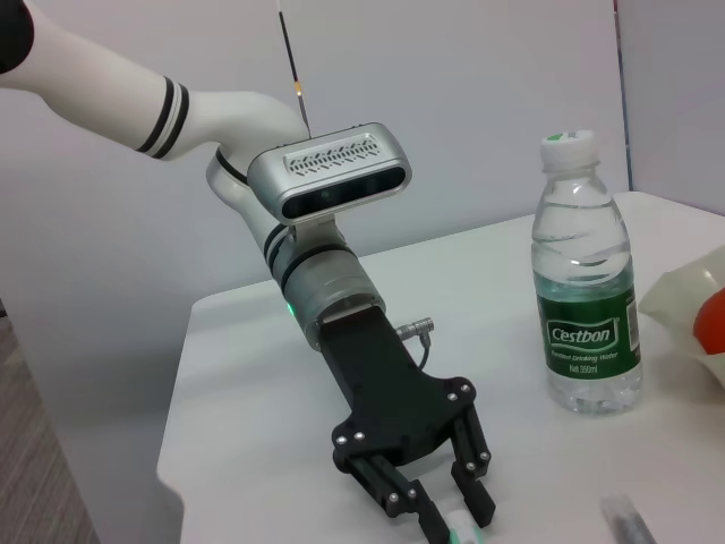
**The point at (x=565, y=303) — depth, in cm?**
The camera is 41.9 cm from the point at (x=565, y=303).

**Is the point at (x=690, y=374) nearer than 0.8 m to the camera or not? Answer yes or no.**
Yes

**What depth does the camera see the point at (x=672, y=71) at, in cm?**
Its depth is about 76.5 cm.

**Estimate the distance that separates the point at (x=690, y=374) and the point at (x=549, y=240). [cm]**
Roughly 14.7 cm.

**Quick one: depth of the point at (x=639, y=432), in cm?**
41.7 cm.

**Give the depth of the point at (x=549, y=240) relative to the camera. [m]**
The depth is 0.417 m.

